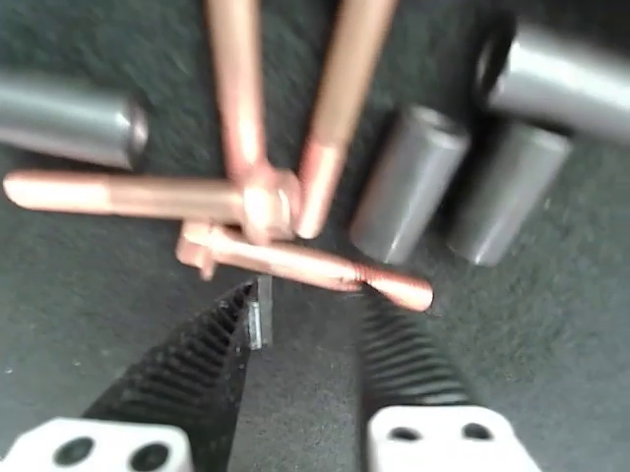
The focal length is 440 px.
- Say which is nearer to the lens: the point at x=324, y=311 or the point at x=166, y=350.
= point at x=166, y=350
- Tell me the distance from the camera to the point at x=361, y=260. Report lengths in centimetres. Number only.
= 13.2
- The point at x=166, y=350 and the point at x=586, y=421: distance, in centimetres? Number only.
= 16.3
